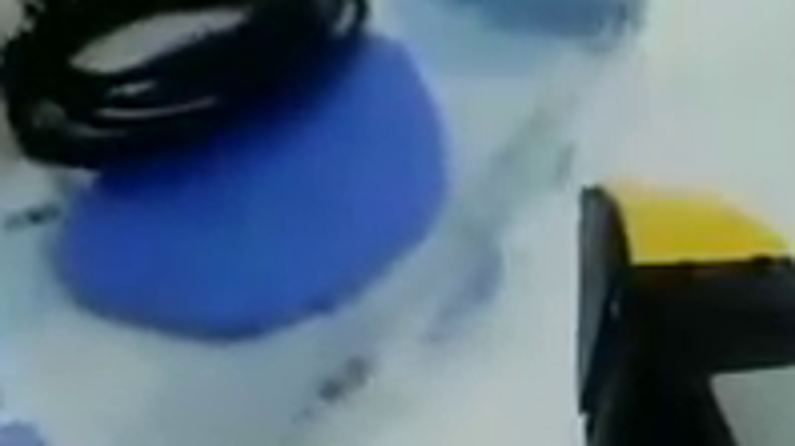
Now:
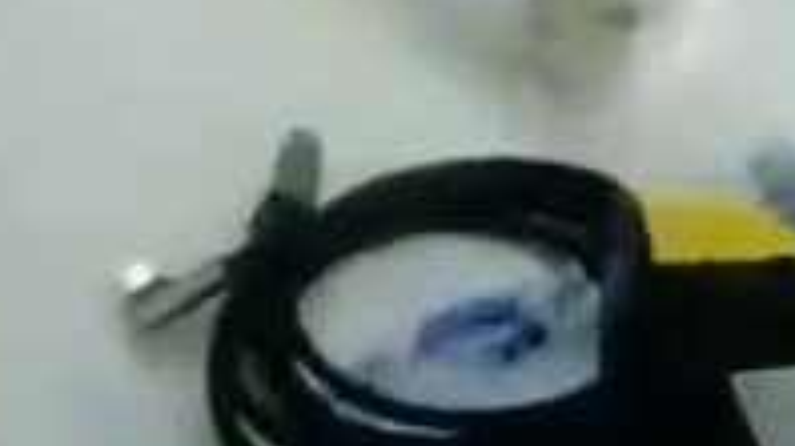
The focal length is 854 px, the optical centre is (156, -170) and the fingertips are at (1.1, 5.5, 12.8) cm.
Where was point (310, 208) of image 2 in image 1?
out of view
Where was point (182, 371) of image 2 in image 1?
out of view
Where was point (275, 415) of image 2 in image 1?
[59, 114]
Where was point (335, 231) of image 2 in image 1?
[90, 13]
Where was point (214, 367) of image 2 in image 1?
[12, 101]
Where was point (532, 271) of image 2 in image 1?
[238, 14]
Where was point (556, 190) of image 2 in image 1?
out of view
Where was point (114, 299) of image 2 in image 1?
out of view
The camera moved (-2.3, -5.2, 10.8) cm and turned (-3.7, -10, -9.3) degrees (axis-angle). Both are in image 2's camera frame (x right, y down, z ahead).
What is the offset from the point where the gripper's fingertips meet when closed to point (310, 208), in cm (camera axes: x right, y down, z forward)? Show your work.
Match in image 1: out of view, so can't triangulate
Estimated depth ~ 18.6 cm
Right of the camera ~ 3.6 cm
Down from the camera ~ 9.0 cm
Offset = (right, down, depth) - fingertips = (3.6, 9.0, 18.6) - (1.1, 5.5, 12.8) = (2.5, 3.5, 5.8) cm
Between the fingers? no
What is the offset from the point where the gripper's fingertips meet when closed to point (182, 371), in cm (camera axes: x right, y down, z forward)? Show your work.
Match in image 1: out of view, so can't triangulate
Estimated depth ~ 16.3 cm
Right of the camera ~ 0.6 cm
Down from the camera ~ 12.1 cm
Offset = (right, down, depth) - fingertips = (0.6, 12.1, 16.3) - (1.1, 5.5, 12.8) = (-0.5, 6.6, 3.5) cm
Between the fingers? no
